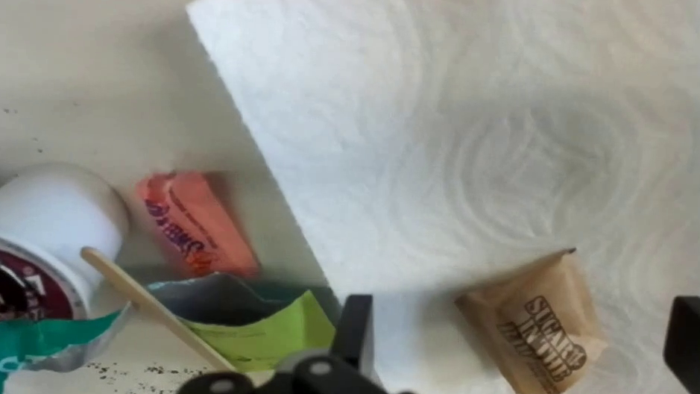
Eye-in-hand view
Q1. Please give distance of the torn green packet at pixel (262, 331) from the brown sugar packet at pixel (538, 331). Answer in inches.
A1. 3.9

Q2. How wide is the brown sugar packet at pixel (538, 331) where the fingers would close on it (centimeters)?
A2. 4.3

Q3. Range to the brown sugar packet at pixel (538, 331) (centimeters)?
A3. 19.9

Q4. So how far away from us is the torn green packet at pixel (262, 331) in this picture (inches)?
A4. 7.5

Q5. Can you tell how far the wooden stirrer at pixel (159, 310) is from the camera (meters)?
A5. 0.176

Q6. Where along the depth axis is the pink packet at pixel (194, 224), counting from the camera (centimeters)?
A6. 18.5

